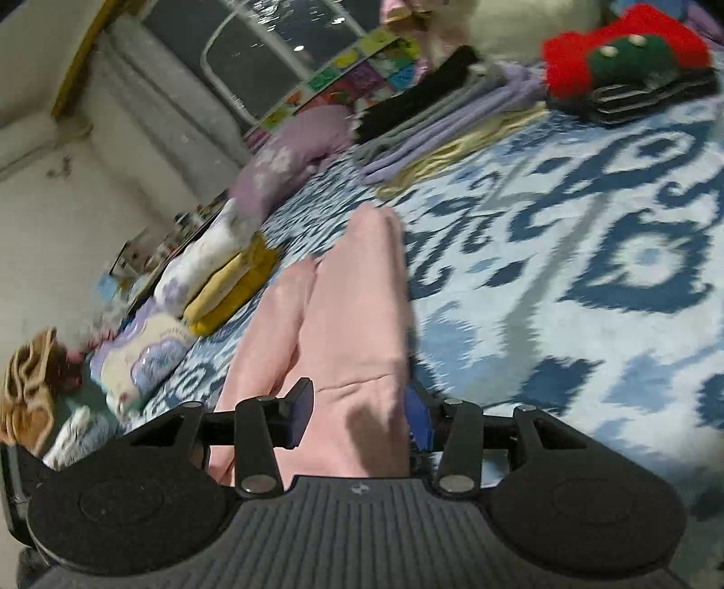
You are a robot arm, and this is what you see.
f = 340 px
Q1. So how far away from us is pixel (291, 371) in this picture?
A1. Roughly 27.1cm.

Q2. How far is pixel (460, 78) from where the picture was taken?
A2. Roughly 33.9cm.

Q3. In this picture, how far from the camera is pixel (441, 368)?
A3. Roughly 18.0cm.

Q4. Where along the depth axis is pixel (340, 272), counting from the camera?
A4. Roughly 30.9cm.

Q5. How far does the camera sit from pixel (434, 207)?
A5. Roughly 33.9cm.

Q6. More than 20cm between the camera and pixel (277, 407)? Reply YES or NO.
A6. NO.

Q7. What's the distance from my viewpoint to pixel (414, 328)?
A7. Roughly 22.3cm.

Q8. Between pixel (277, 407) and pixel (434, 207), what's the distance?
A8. Roughly 29.7cm.

